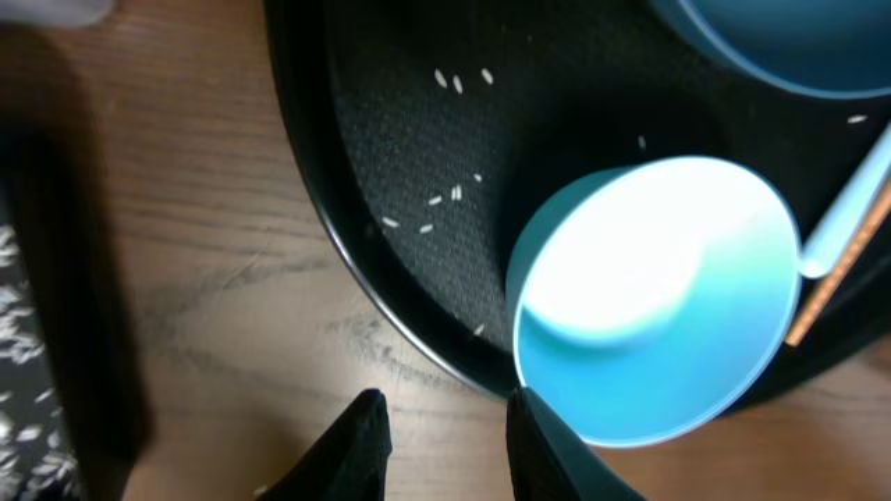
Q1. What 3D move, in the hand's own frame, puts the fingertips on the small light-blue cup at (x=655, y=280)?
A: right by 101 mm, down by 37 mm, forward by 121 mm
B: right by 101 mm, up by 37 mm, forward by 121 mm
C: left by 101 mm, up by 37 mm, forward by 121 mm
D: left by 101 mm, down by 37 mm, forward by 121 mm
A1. A: right by 101 mm, down by 37 mm, forward by 121 mm

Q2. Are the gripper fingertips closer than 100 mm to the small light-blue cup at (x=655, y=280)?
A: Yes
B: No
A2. B: No

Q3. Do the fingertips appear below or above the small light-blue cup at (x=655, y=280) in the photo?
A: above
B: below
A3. B: below

